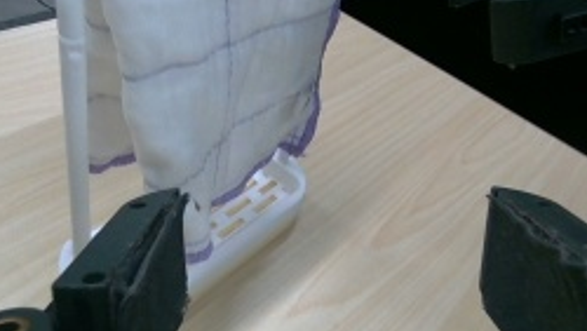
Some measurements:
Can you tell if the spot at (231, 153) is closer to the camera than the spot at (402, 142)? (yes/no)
Yes.

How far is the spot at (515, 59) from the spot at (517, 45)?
0.5 centimetres.

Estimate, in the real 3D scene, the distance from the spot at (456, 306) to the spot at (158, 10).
26.2 centimetres.

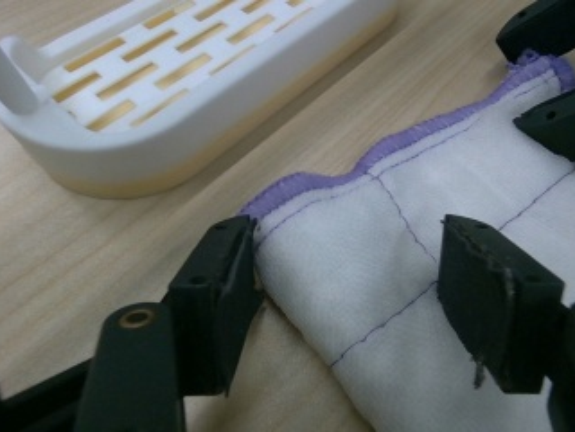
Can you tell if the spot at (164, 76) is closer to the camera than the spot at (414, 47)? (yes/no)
Yes.

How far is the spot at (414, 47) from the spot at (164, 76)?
10.1 centimetres.

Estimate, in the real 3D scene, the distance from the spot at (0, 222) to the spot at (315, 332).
9.8 centimetres.

